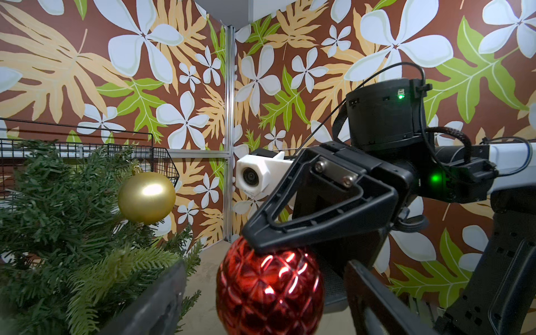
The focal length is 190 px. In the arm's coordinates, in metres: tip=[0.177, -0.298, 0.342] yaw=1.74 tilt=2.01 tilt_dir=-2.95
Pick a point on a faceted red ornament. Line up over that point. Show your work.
Faceted red ornament: at (268, 286)
Where the gripper would land: (267, 272)
Error right in the image ≈ 0.000 m
Error up in the image ≈ -0.015 m
Image right, in the arm's axes = (cos(yaw), sin(yaw)) = (cos(1.74), sin(1.74)) = (-0.168, 0.986)
Image up, in the arm's axes = (-sin(yaw), cos(yaw)) = (-0.986, -0.168)
Move = error right × image right + error up × image up = 0.000 × (-0.168, 0.986) + (-0.015) × (-0.986, -0.168) = (0.015, 0.003) m
Target = tip + move = (0.177, -0.298) + (0.015, 0.003) = (0.192, -0.295) m
Length of the move = √(0.015² + 0.003²) = 0.015 m
Lined up already (within 0.02 m)? 0.015 < 0.02, so yes
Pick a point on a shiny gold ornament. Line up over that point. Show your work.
Shiny gold ornament: at (146, 198)
Where the gripper would land: (267, 272)
Error right in the image ≈ -0.132 m
Error up in the image ≈ 0.109 m
Image right, in the arm's axes = (cos(yaw), sin(yaw)) = (cos(1.74), sin(1.74)) = (-0.168, 0.986)
Image up, in the arm's axes = (-sin(yaw), cos(yaw)) = (-0.986, -0.168)
Move = error right × image right + error up × image up = -0.132 × (-0.168, 0.986) + 0.109 × (-0.986, -0.168) = (-0.085, -0.148) m
Target = tip + move = (0.177, -0.298) + (-0.085, -0.148) = (0.092, -0.446) m
Length of the move = √((-0.085)² + (-0.148)²) = 0.171 m
Lined up already (within 0.02 m)? 0.171 ≥ 0.02, so no
